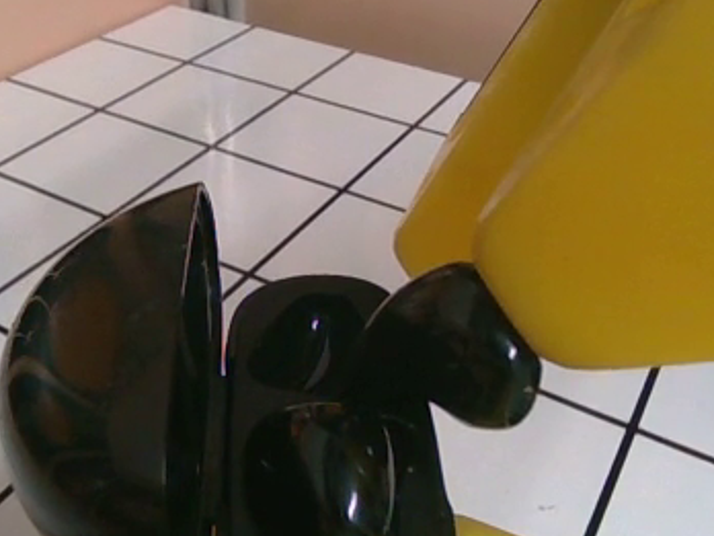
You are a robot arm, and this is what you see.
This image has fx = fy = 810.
closer to viewer the surface at (261, 317) vs the surface at (42, 432) ... The surface at (42, 432)
the surface at (42, 432) / the surface at (602, 288) distance ... 4.5cm
Euclidean distance the surface at (261, 317) to the surface at (470, 134) ... 5.1cm
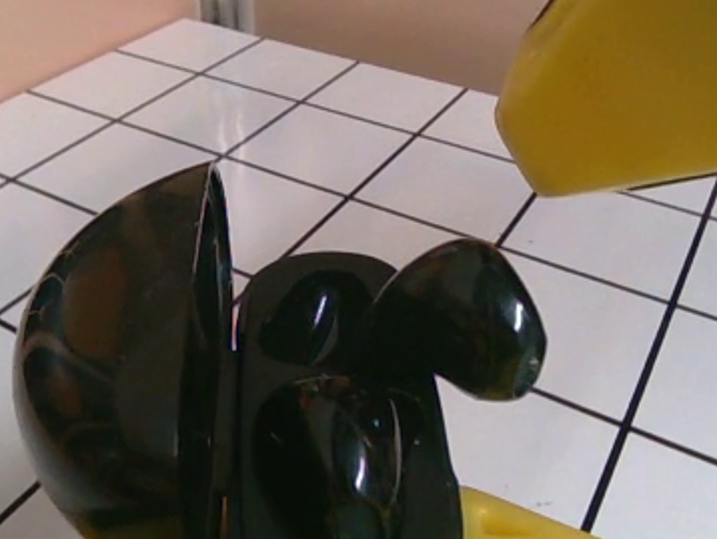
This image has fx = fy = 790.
the surface at (295, 125) / the surface at (663, 211) distance ... 26.1cm
Euclidean distance the surface at (105, 5) to the surface at (489, 531) ... 67.7cm
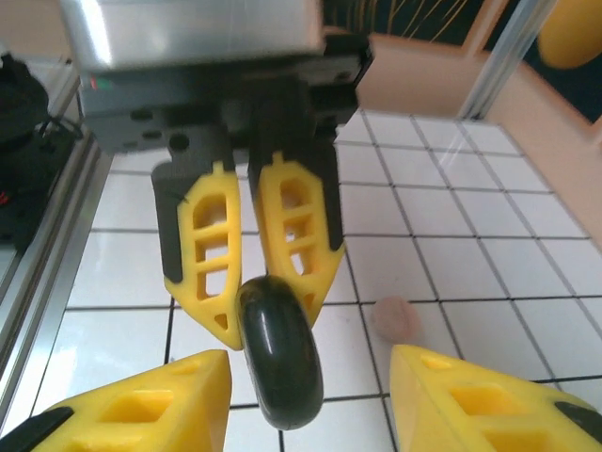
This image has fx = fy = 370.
the surface at (482, 178) / the surface at (402, 78) distance ... 26.6cm
Euclidean distance the surface at (377, 169) to the surface at (190, 261) ... 50.3cm
